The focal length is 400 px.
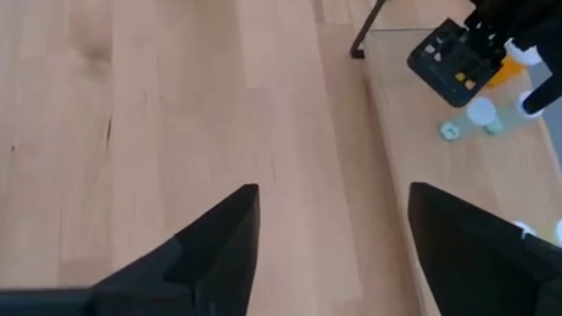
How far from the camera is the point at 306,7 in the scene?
0.485 metres

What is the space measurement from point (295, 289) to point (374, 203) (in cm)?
12.3

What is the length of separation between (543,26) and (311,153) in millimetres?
246

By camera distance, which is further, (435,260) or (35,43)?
(35,43)

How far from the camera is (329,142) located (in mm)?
442

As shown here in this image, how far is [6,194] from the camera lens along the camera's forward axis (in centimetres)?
38.5

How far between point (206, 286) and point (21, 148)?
1.355 feet

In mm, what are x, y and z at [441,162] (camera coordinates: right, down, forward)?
(168, 5, 404)

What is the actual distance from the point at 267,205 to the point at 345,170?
0.310 ft

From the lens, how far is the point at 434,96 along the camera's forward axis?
423mm

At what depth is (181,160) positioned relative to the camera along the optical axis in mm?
415

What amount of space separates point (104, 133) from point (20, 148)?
0.078 metres

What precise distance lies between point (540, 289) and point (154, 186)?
15.13 inches

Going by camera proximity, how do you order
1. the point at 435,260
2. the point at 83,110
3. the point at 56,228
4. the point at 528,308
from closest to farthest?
the point at 528,308 → the point at 435,260 → the point at 56,228 → the point at 83,110

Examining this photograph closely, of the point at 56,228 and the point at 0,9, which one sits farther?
the point at 0,9

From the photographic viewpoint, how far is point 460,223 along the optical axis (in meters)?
0.080

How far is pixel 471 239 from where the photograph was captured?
0.248ft

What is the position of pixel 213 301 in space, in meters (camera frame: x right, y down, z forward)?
(-0.011, 0.024, 0.070)

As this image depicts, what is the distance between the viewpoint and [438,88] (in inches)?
11.22

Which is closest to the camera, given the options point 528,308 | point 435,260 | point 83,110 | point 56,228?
point 528,308

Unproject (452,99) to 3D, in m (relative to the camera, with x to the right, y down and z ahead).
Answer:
(0.128, -0.043, 0.284)

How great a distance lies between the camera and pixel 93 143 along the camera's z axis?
16.05 inches
